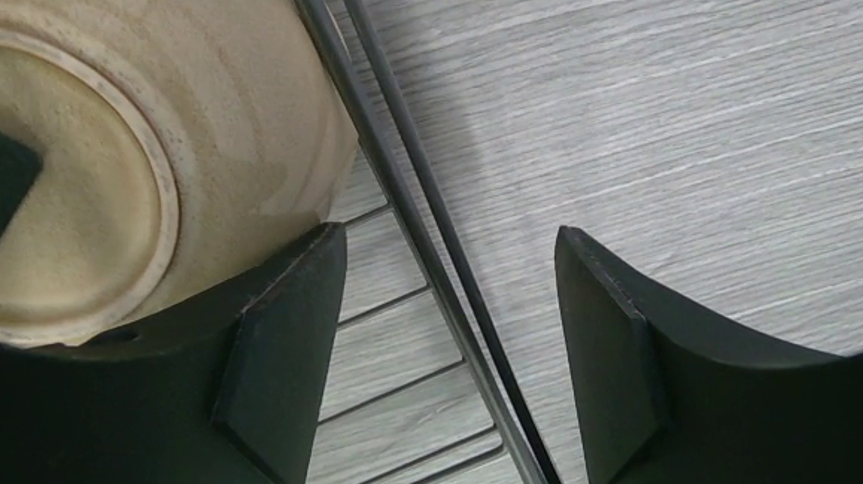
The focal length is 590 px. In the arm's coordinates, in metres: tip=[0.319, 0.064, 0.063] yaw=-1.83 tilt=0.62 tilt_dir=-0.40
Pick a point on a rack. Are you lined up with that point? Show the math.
Rack: at (511, 435)
Where the gripper would land, going straight down: (433, 185)
Error right in the picture ≈ 0.031 m
Error up in the picture ≈ -0.107 m
Picture right, in the arm's axes = (cos(yaw), sin(yaw)) = (cos(-1.83), sin(-1.83)) = (-0.256, -0.967)
Picture up, in the arm's axes = (-sin(yaw), cos(yaw)) = (0.967, -0.256)
Move = error right × picture right + error up × picture up = 0.031 × (-0.256, -0.967) + (-0.107) × (0.967, -0.256) = (-0.111, -0.003) m
New position = tip + move = (0.319, 0.064) + (-0.111, -0.003) = (0.208, 0.061) m
Length of the move = √((-0.111)² + (-0.003)²) = 0.111 m
Lined up (within 0.02 m)? 0.111 ≥ 0.02, so no
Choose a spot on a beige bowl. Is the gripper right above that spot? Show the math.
Beige bowl: at (148, 58)
Where the gripper would land, going straight down: (433, 185)
Error right in the picture ≈ -0.052 m
Error up in the picture ≈ 0.049 m
Picture right, in the arm's axes = (cos(yaw), sin(yaw)) = (cos(-1.83), sin(-1.83)) = (-0.256, -0.967)
Picture up, in the arm's axes = (-sin(yaw), cos(yaw)) = (0.967, -0.256)
Move = error right × picture right + error up × picture up = -0.052 × (-0.256, -0.967) + 0.049 × (0.967, -0.256) = (0.061, 0.038) m
New position = tip + move = (0.319, 0.064) + (0.061, 0.038) = (0.380, 0.102) m
Length of the move = √(0.061² + 0.038²) = 0.072 m
Lined up (within 0.02 m)? 0.072 ≥ 0.02, so no
